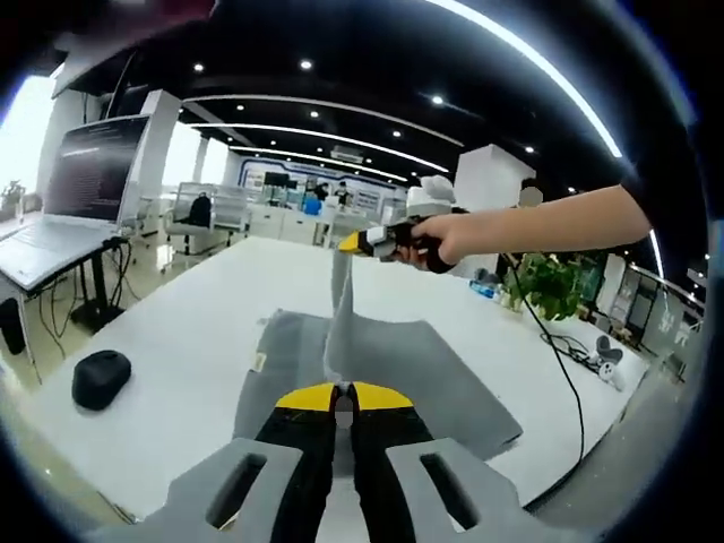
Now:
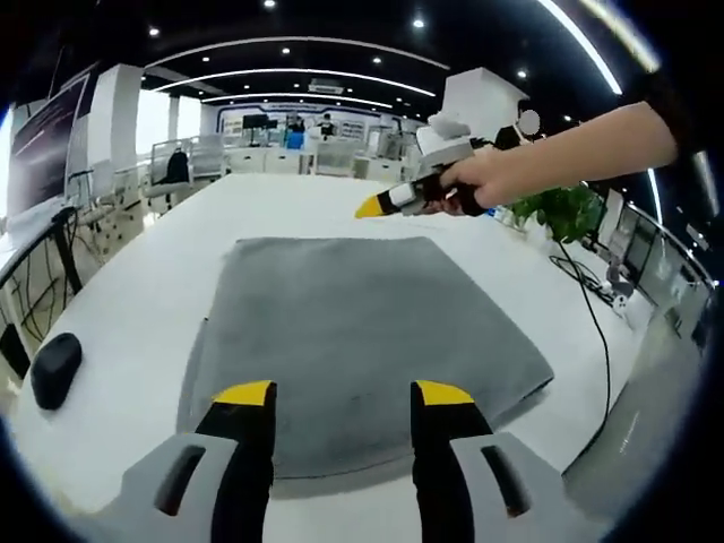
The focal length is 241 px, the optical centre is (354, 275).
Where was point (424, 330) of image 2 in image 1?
[415, 395]
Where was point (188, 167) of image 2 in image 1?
[210, 214]
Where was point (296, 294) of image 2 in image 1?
[320, 360]
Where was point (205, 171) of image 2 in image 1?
[226, 221]
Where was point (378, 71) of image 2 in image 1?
[397, 145]
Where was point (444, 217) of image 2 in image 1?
[444, 300]
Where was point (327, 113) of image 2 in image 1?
[344, 180]
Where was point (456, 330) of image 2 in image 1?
[440, 396]
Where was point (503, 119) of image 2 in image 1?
[511, 197]
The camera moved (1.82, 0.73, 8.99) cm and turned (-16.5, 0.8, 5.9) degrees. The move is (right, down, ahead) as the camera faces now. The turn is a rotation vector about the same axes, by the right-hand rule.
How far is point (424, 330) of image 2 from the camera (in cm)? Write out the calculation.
Match in image 1: (415, 395)
Lens distortion: too large to triangulate
Depth ≈ 25.1 cm
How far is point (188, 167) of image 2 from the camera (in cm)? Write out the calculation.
Match in image 1: (210, 214)
Lens distortion: too large to triangulate
Depth ≈ 184.1 cm
